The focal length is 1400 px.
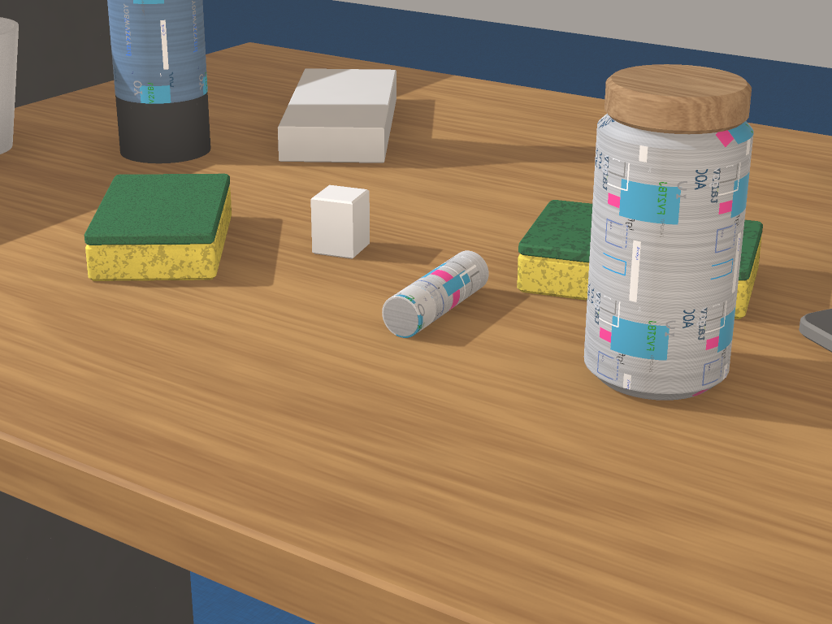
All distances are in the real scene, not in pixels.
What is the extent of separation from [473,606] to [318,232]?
1.086 feet

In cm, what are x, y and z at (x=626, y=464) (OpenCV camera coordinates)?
(8.3, 6.0, 55.0)

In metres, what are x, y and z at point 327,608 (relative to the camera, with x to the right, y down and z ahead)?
(-0.031, 0.105, 0.493)

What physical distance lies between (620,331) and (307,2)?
584.6 cm

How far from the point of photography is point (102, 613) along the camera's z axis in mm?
1450

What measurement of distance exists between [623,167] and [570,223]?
6.46 inches

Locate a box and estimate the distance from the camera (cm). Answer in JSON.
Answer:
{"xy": [339, 116], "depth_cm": 92.7}

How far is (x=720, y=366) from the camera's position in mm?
599

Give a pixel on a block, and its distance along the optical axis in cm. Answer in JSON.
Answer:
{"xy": [340, 221], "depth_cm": 74.6}

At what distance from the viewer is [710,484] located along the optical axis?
0.535 metres

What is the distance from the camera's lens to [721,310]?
0.586m

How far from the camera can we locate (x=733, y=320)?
600mm

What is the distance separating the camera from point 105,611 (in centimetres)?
145.3

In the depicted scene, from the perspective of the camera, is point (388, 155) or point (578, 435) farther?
point (388, 155)

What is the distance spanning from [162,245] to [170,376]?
0.116 meters

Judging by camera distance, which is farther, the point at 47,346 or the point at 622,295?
the point at 47,346

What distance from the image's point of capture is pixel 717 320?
0.586 meters

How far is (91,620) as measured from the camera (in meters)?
1.437

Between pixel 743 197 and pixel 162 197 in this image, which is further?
pixel 162 197
